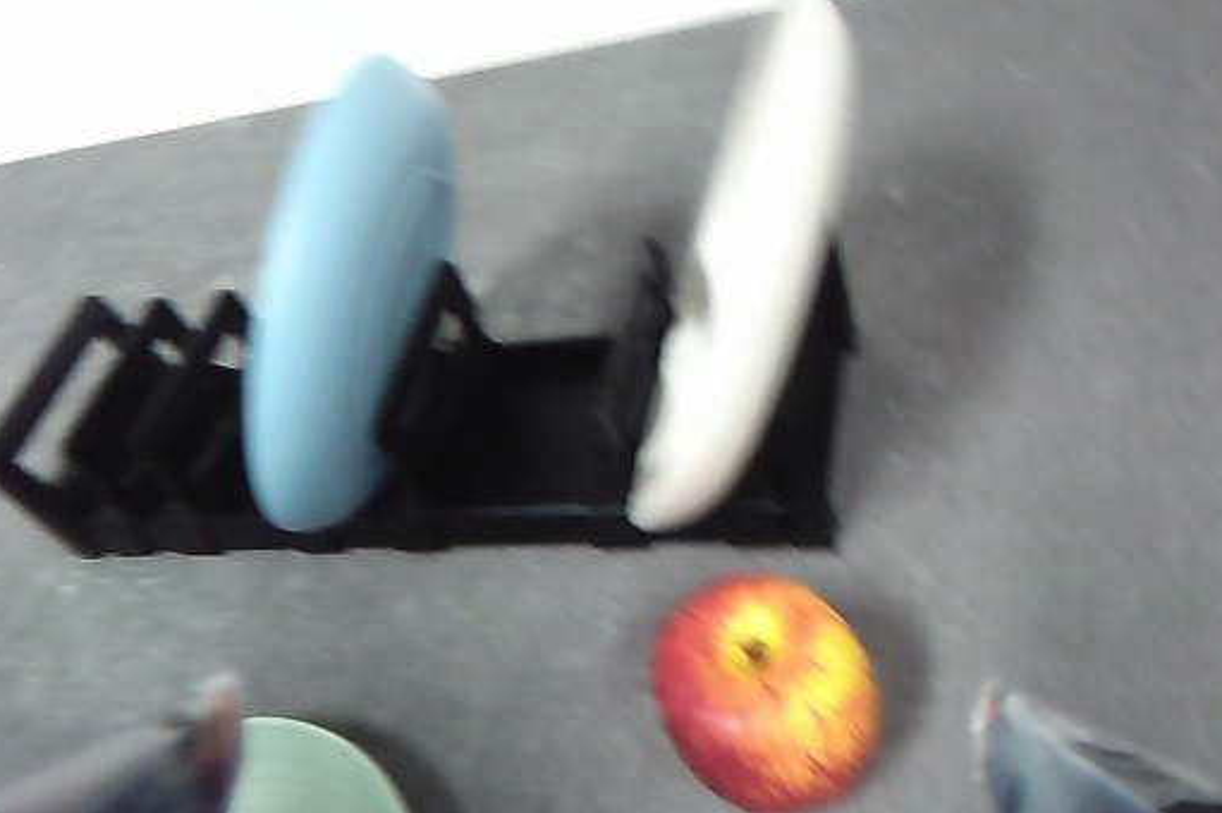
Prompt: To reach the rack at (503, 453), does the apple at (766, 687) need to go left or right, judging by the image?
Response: Left.

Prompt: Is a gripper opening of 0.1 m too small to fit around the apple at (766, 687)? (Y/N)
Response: N.

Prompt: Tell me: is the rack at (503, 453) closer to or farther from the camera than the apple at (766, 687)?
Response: Farther.

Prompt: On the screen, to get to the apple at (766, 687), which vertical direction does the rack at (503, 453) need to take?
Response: Down.

